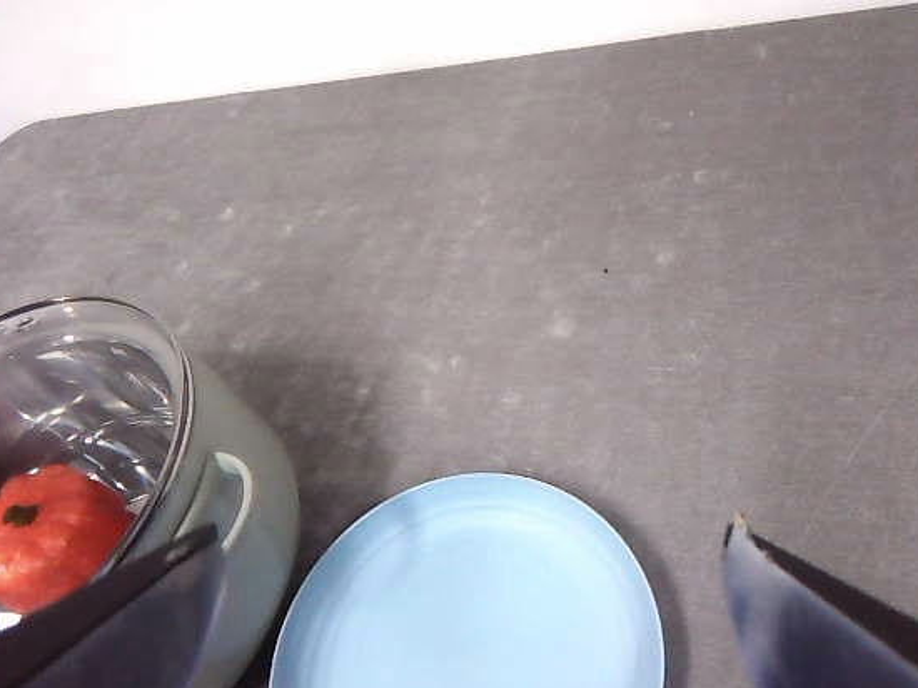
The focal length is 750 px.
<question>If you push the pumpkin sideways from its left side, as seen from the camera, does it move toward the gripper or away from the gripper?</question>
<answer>toward the gripper</answer>
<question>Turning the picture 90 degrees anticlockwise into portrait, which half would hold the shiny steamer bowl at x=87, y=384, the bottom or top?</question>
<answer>bottom</answer>
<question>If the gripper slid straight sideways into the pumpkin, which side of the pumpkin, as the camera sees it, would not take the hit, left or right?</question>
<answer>left</answer>
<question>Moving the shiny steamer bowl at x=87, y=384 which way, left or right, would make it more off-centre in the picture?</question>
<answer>left</answer>
